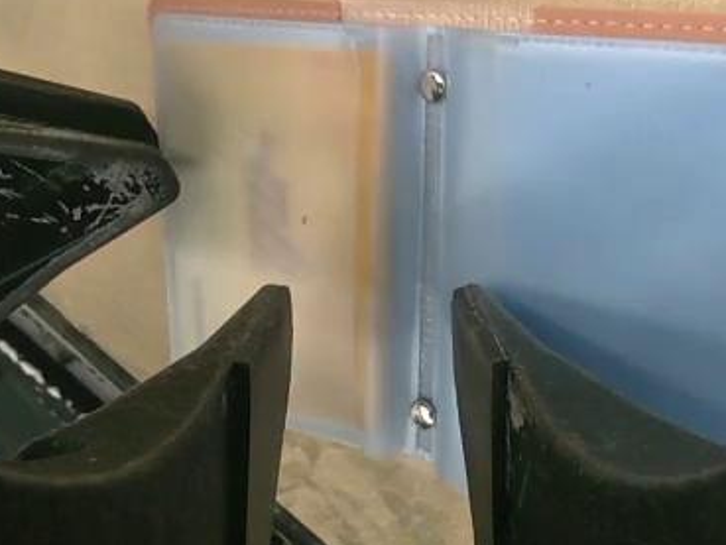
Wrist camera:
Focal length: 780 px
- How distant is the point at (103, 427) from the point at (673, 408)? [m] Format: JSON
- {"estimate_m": 0.097}
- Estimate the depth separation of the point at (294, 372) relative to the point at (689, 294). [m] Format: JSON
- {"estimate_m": 0.060}
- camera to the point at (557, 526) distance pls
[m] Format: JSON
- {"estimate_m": 0.065}
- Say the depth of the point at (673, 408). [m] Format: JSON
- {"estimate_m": 0.134}
